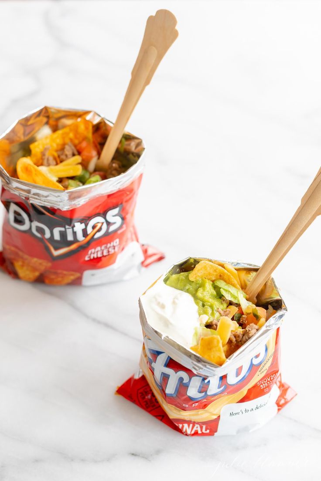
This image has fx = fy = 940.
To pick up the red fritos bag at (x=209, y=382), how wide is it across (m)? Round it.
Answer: 0.12 m
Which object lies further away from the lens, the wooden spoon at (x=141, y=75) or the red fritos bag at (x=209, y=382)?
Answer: the wooden spoon
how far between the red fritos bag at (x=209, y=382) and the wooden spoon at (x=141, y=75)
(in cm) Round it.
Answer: 25 cm
